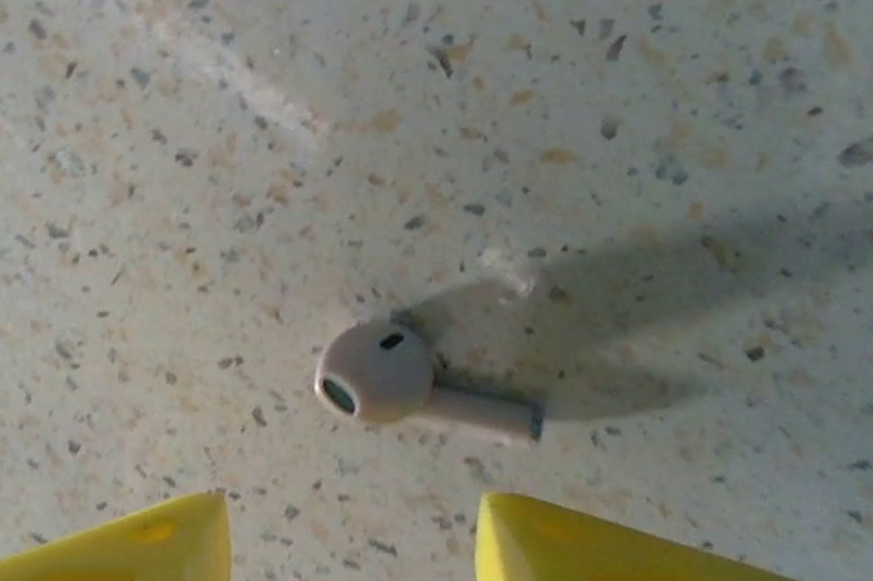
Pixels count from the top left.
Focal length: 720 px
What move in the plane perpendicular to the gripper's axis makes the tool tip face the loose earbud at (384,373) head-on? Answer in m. 0.005 right / 0.015 up
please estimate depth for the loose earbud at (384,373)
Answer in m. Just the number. 0.098
